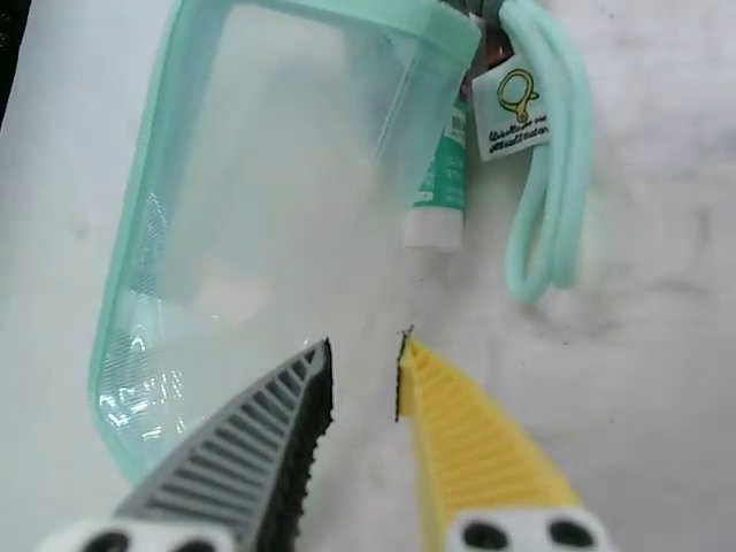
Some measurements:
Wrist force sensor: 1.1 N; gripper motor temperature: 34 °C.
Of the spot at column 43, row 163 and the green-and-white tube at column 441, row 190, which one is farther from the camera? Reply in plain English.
The spot at column 43, row 163 is the farther one.
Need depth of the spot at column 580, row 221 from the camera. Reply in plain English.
Depth: 14.2 cm.
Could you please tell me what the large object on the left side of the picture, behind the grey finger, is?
A translucent mint-green pouch
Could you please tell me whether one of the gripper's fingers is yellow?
Yes, one of the gripper's fingers is yellow.
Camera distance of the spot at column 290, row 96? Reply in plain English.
It's roughly 18.8 cm from the lens.
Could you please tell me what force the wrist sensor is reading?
The wrist force sensor is reading 1.1 N.
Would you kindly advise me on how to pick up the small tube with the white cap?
Please grip it gently around the middle of its body, so that it isn't squashed and the cap isn't pulled off.
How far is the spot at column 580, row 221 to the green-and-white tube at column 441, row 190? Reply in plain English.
Best guess: 4.4 cm.
